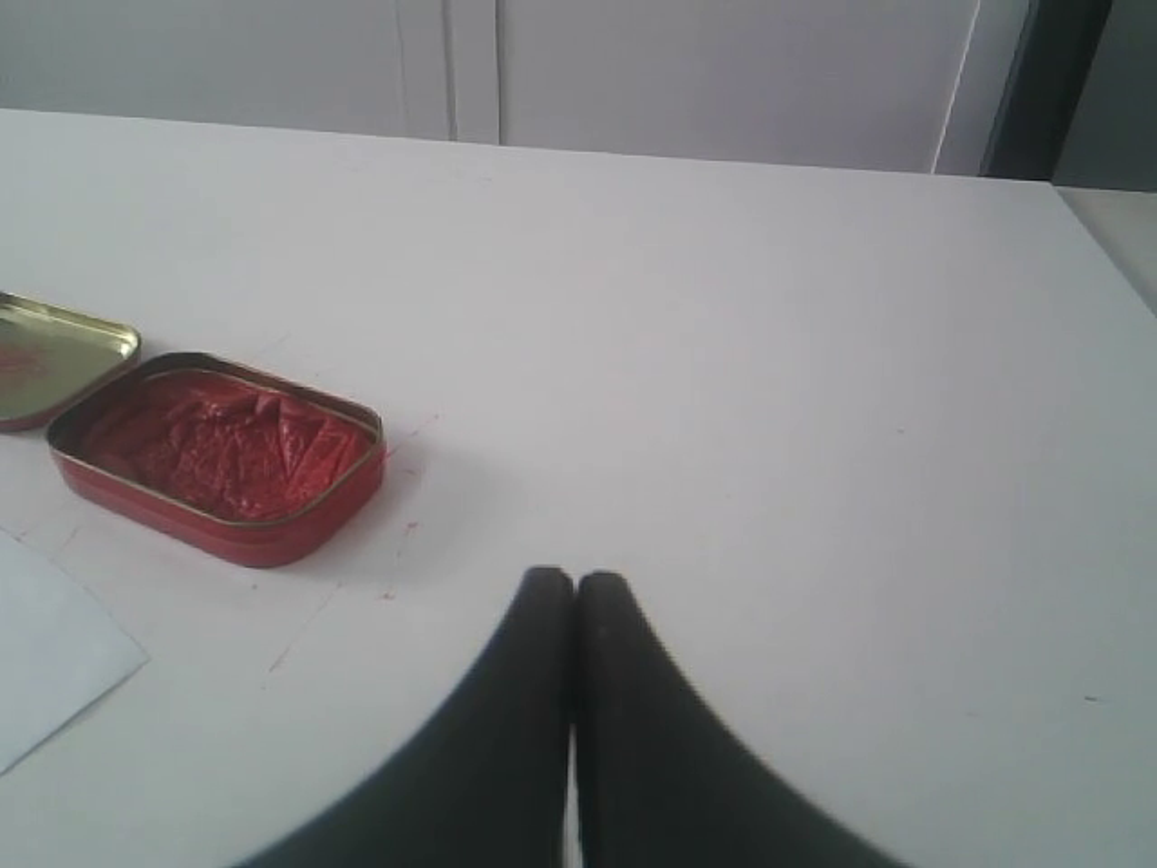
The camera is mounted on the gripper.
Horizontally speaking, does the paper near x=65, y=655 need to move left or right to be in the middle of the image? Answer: Right.
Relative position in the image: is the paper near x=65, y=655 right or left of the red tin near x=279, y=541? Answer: Left.
